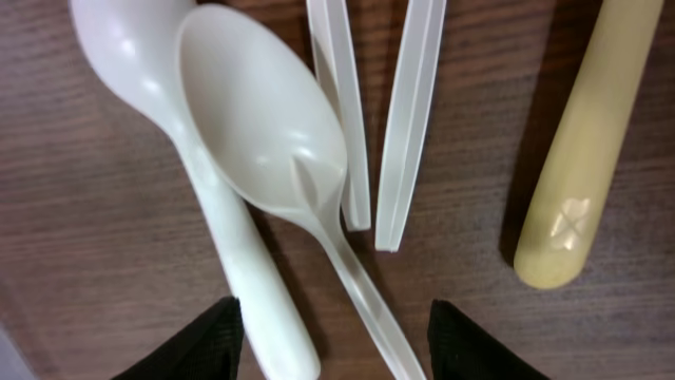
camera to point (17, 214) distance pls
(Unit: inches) 4.6 in
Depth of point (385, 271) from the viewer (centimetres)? 12.0 cm
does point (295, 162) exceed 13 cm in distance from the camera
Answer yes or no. No
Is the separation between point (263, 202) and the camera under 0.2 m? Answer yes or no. Yes
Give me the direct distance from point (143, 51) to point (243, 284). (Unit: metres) 0.075 m
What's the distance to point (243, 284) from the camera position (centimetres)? 11.4 cm
